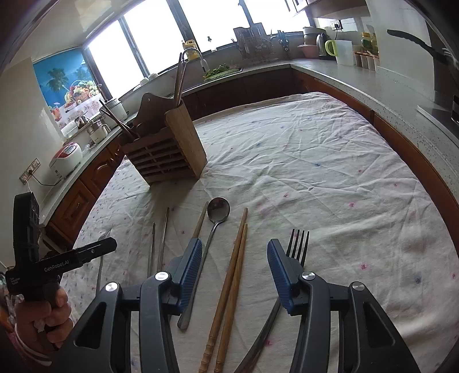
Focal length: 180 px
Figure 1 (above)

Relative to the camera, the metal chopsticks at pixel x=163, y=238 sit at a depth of 25.0 cm.
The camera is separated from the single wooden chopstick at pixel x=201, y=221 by 25.0 cm.
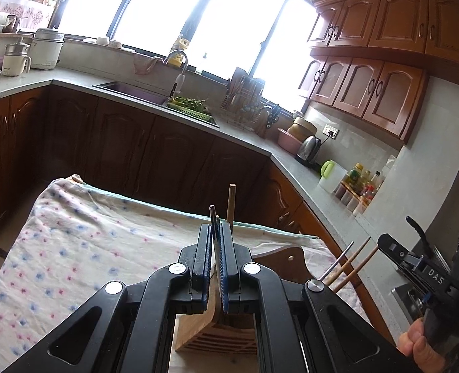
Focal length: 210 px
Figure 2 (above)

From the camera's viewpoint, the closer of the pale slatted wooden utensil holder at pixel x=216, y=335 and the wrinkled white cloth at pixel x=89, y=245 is the pale slatted wooden utensil holder.
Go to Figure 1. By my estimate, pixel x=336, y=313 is 11.7 cm from the camera.
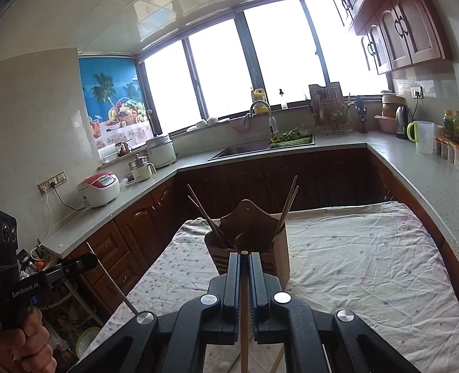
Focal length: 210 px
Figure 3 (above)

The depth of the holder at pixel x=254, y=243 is 37.9 cm.
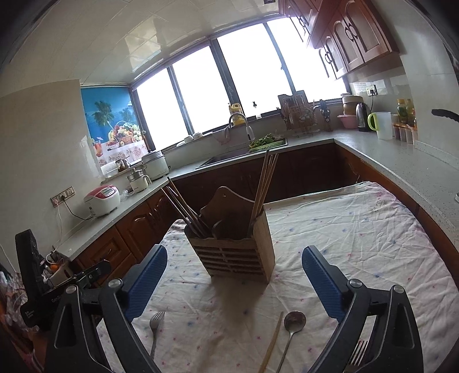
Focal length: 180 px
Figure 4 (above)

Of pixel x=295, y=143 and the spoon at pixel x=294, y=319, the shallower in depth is the spoon at pixel x=294, y=319.
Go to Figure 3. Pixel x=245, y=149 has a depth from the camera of 177.9 cm.
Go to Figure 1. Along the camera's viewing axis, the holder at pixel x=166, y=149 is 28.9 cm out.
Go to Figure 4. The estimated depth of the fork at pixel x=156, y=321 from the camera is 26.7 cm.
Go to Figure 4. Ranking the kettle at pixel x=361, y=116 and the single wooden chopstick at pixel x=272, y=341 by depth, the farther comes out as the kettle.
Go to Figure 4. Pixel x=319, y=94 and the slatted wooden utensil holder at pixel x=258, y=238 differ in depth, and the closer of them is the slatted wooden utensil holder at pixel x=258, y=238.
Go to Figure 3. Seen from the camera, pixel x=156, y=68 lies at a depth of 216.4 cm.
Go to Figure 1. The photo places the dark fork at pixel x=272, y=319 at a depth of 13.4 cm.
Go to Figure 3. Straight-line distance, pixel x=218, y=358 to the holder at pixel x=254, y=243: 22.7 cm.
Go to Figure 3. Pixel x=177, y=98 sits 224.0 cm from the camera.
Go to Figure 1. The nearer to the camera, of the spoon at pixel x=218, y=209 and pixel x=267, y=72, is the spoon at pixel x=218, y=209.
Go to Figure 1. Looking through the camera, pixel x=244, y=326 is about 13.8 cm away.
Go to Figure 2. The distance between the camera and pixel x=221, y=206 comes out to 139.3 cm.
